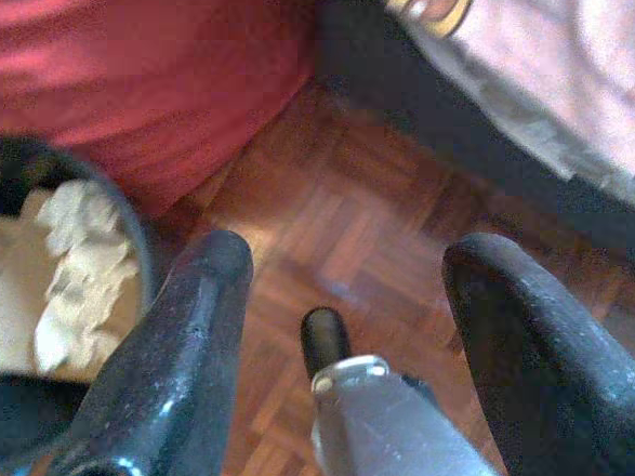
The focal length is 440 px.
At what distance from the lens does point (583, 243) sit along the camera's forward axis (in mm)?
674

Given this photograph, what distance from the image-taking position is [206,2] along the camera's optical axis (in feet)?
1.253

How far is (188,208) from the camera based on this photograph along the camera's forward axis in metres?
0.656

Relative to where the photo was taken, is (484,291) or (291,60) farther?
(291,60)

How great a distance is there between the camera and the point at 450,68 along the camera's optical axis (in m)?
0.412

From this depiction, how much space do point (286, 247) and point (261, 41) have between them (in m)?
0.292

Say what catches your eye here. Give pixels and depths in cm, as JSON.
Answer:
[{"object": "dark bin", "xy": [34, 295], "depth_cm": 50.4}]

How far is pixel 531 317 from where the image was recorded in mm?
68

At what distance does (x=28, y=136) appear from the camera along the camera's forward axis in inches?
15.26

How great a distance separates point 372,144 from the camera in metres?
0.673

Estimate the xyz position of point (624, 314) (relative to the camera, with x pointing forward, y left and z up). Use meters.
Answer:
(0.673, -0.476, -0.118)

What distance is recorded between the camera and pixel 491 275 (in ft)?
0.269

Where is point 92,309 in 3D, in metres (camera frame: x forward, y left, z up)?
(0.501, 0.260, -0.083)

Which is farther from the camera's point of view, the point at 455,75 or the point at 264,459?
the point at 264,459

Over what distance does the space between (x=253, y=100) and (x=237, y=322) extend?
52.8cm

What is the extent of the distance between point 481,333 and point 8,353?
544 mm

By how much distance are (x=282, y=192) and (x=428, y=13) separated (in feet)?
1.258
